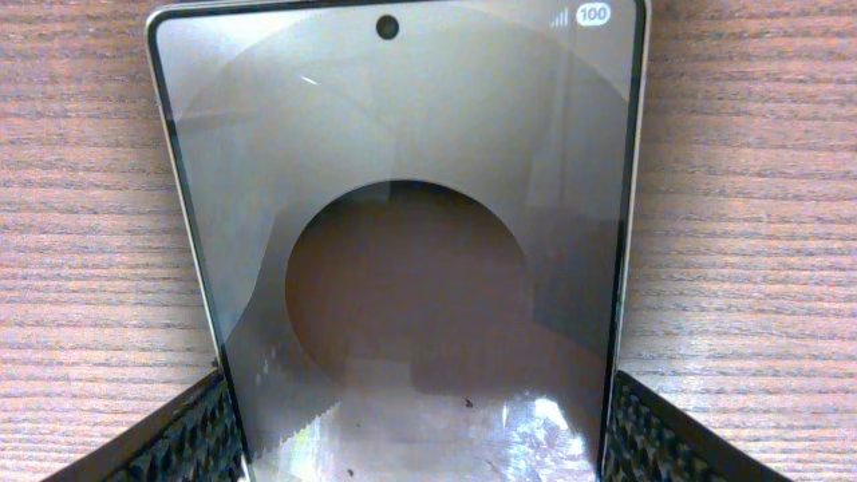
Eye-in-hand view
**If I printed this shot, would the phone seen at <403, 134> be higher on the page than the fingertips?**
yes

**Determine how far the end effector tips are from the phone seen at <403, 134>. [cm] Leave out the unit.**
5.7

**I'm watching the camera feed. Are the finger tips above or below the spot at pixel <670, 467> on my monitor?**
above

